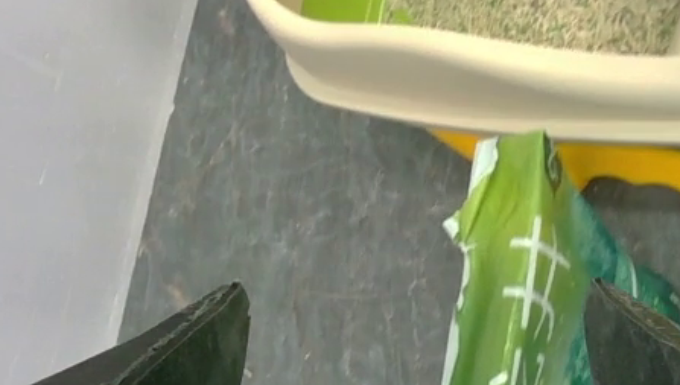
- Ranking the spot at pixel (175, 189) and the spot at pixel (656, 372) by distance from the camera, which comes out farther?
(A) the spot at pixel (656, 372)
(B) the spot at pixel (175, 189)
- B
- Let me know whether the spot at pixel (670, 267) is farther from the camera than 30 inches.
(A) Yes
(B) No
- B
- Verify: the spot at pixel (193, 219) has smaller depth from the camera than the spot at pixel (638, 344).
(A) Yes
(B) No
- B
